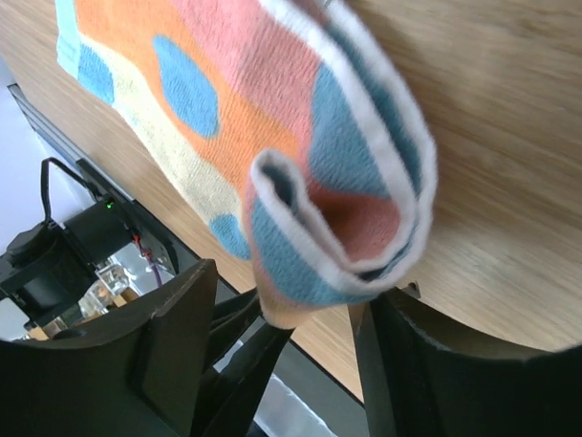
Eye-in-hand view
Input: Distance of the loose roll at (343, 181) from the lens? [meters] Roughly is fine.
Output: 0.12
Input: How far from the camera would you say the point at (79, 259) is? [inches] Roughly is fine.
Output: 16
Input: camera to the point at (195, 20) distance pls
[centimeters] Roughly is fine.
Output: 13
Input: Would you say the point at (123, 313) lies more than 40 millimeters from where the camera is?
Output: Yes.
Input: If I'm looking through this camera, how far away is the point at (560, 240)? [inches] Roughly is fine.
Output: 4
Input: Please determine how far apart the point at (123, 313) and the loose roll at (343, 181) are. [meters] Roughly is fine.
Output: 0.07
